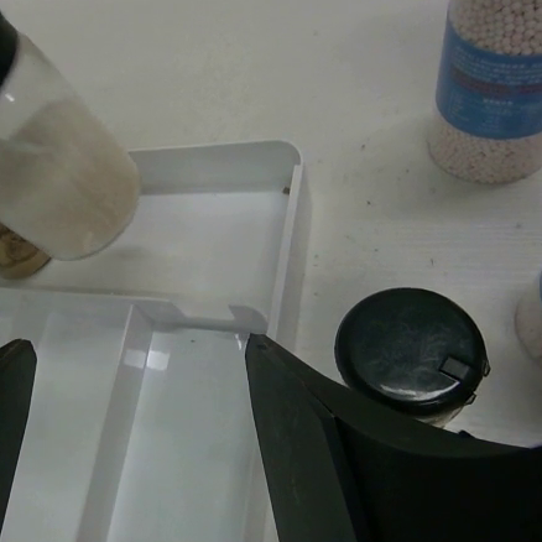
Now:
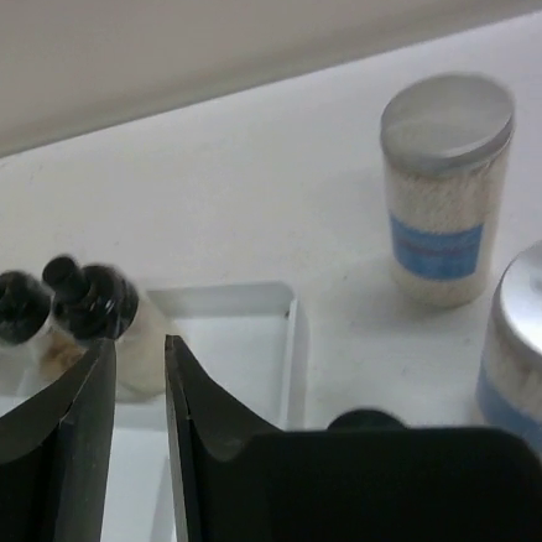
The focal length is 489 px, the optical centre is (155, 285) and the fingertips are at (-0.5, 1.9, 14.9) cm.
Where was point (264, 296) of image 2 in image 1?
[260, 162]
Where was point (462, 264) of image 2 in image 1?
[541, 111]
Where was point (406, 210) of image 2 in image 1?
[481, 18]
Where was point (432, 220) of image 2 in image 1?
[521, 31]
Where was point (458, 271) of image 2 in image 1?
[531, 123]
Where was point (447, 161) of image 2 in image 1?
out of view
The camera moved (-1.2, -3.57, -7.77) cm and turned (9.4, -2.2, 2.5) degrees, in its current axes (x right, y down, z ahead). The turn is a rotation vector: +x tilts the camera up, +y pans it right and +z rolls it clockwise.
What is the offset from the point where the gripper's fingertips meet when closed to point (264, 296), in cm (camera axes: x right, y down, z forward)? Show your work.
Match in image 1: (260, 162)
Lens distortion: small
With the camera's turn undone = (260, 162) rotated by (-9.4, 2.2, -2.5) degrees = (273, 239)
Disparity in y = 239 − 296 = -57 px
Pixels from centre = 239 − 285 = -46 px
Depth = (focal length × move down − pixels from centre × move ahead) / disparity = (489 × (-3.57) − (-46) × (-7.77)) / (-57) = (-1745.73 − 357.42) / (-57) = -2103.15 / (-57) = 36.9 cm
Right of the camera = (x − centre x) × depth / focal length = (264 − 155) × 36.9 / 489 = 8.2 cm
Down from the camera = (y − centre y) × depth / focal length = (296 − 285) × 36.9 / 489 = 0.8 cm
Offset = (right, down, depth) − fingertips = (8.2, 0.8, 36.9) − (-0.5, 1.9, 14.9) = (8.7, -1.1, 22.0) cm
Between the fingers? no
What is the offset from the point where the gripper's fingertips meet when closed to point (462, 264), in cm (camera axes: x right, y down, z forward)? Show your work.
Match in image 1: (541, 111)
Lens distortion: small
With the camera's turn undone = (541, 111) rotated by (-9.4, 2.2, -2.5) degrees = (547, 177)
Disparity in y = 177 − 264 = -87 px
Pixels from centre = 177 − 285 = -108 px
Depth = (focal length × move down − pixels from centre × move ahead) / disparity = (489 × (-3.57) − (-108) × (-7.77)) / (-87) = (-1745.73 − 839.16) / (-87) = -2584.89 / (-87) = 29.7 cm
Right of the camera ≈ 18.8 cm
Down from the camera ≈ -1.3 cm
Offset = (right, down, depth) − fingertips = (18.8, -1.3, 29.7) − (-0.5, 1.9, 14.9) = (19.3, -3.2, 14.8) cm
Between the fingers? no
